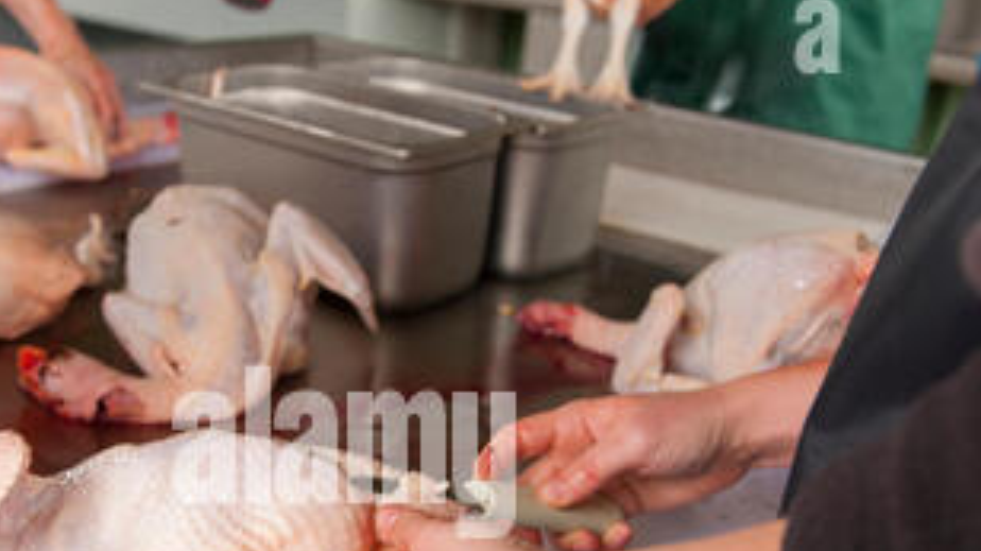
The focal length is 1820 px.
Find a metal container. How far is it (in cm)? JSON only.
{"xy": [355, 170], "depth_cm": 161.8}
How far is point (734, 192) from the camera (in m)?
1.994
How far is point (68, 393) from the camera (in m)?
1.435
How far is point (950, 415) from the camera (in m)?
0.767
